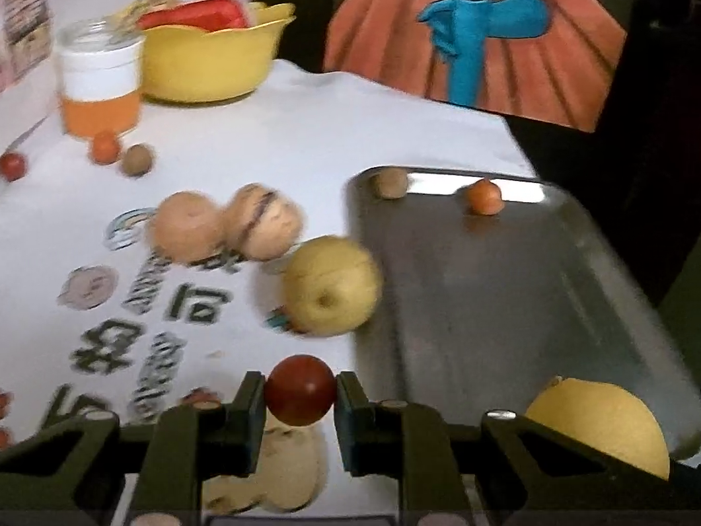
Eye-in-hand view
[request] If a vertical line is drawn on the image halfway between the small red fruit seen at (300, 389) and the orange-and-white cup, is the orange-and-white cup to its right or left?
A) right
B) left
[reply] B
[request] Which way should the camera pan to bring the orange-and-white cup to the centre of the view, right or left?
A) left
B) right
[reply] A
[request] If you cut the photo in half but wanted to keep the part of the metal tray seen at (526, 309), which half would you throw away, right or left?
A) left
B) right
[reply] A
